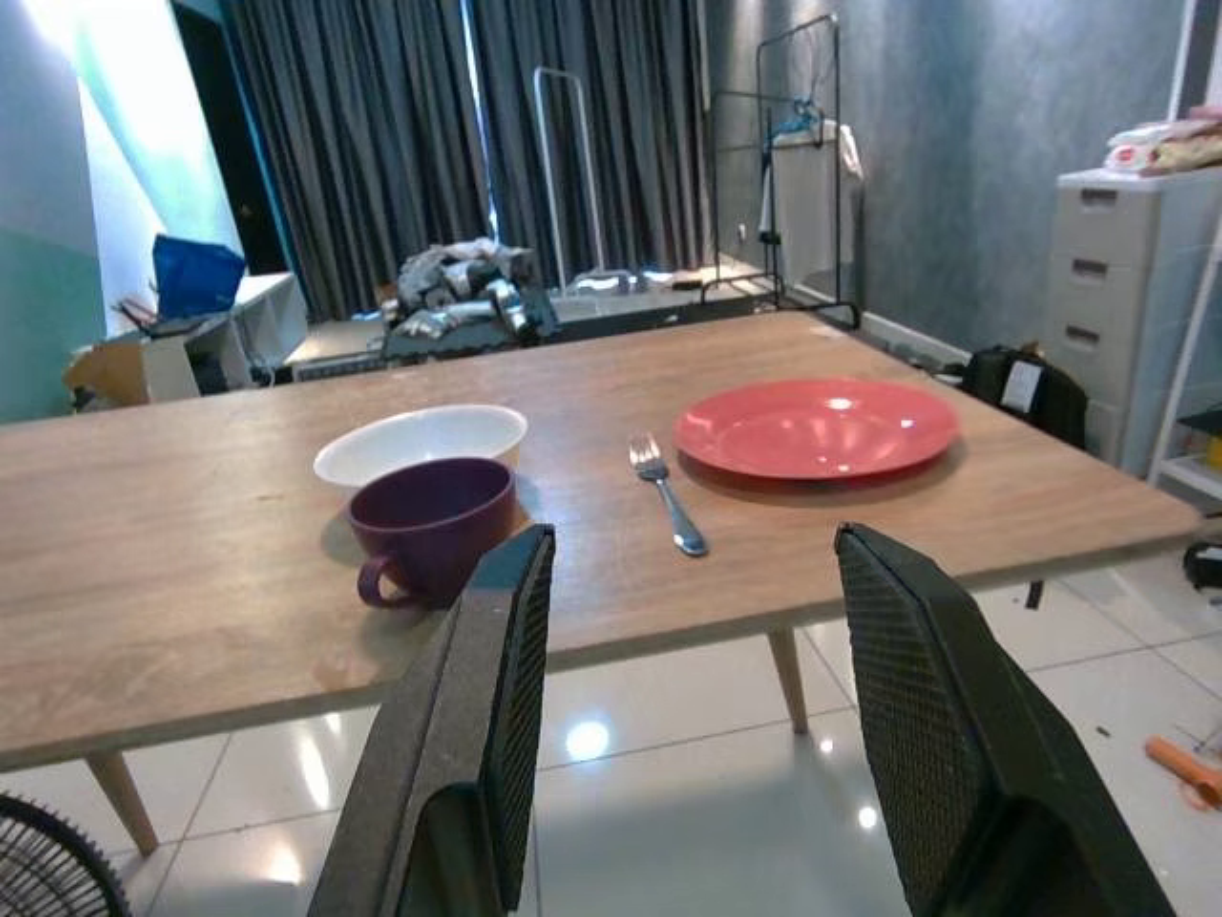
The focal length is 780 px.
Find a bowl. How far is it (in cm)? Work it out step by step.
Location: (451, 430)
Endpoints: (316, 458), (526, 429)
Apparent size = sqrt((526 - 316)^2 + (458 - 429)^2) = 212 px
Actual size: about 17.0 cm
Distance from the camera = focal length * actual size / apparent size = 780 * 17.0 / 212 = 62.5 cm
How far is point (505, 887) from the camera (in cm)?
7.0
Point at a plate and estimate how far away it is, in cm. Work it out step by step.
Location: (795, 428)
Endpoints: (674, 428), (957, 428)
Apparent size = 957 - 674 = 283 px
Actual size: about 21.4 cm
Distance from the camera = focal length * actual size / apparent size = 780 * 21.4 / 283 = 59.0 cm
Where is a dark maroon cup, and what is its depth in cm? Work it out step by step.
Location: (447, 533)
Endpoints: (357, 538), (511, 528)
Apparent size = sqrt((511 - 357)^2 + (538 - 528)^2) = 154 px
Actual size: about 8.3 cm
Distance from the camera = focal length * actual size / apparent size = 780 * 8.3 / 154 = 42.0 cm
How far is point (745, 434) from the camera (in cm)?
63.4
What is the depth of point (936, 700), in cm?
7.4
